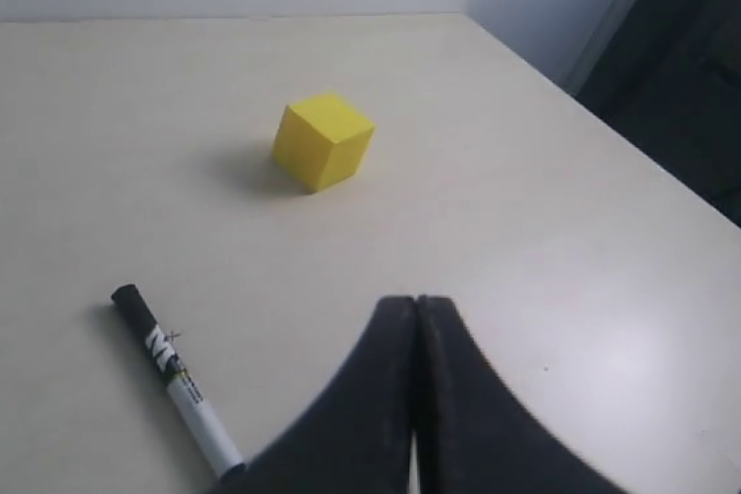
With fingers that open to 15 cm, is the yellow cube located at column 323, row 141 too wide for the gripper to close around it? Yes or no?
Answer: no
The location of the yellow cube located at column 323, row 141: how do I move the marker located at column 175, row 378 there, using the camera's left/right, up/down and forward/back?
Answer: 6.3 cm right / 14.6 cm up / 16.0 cm forward
